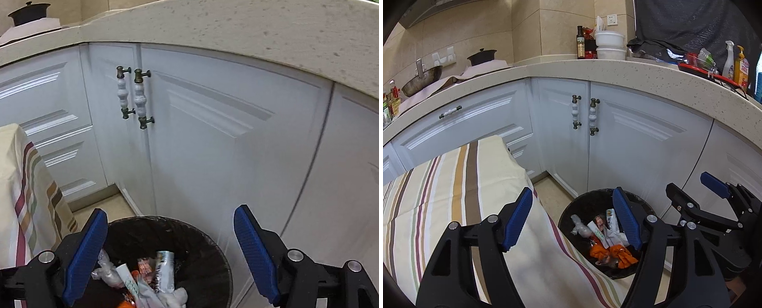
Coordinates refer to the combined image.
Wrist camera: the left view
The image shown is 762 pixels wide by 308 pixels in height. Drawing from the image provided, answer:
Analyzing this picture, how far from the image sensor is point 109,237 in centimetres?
37.4

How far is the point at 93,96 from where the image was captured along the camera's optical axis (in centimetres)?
71.4

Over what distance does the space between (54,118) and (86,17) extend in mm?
620

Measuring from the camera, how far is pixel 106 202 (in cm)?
97.8

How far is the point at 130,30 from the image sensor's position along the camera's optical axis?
1.031 ft

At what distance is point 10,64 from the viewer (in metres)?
0.482

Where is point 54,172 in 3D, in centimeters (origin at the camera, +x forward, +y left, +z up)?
(75.6, 52.3, -7.2)

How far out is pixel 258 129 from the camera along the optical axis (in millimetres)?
229

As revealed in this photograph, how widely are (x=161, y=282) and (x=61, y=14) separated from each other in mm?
1294

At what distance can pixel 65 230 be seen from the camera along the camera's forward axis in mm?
456

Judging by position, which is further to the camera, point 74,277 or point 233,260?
point 233,260

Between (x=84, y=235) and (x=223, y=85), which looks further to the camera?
(x=223, y=85)

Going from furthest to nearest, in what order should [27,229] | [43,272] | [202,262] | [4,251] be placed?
[202,262]
[27,229]
[4,251]
[43,272]

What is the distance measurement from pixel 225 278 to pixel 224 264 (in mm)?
25

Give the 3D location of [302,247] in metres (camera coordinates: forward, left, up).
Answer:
(0.220, -0.134, -0.107)

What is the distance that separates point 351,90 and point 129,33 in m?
0.330

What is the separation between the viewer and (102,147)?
0.841m

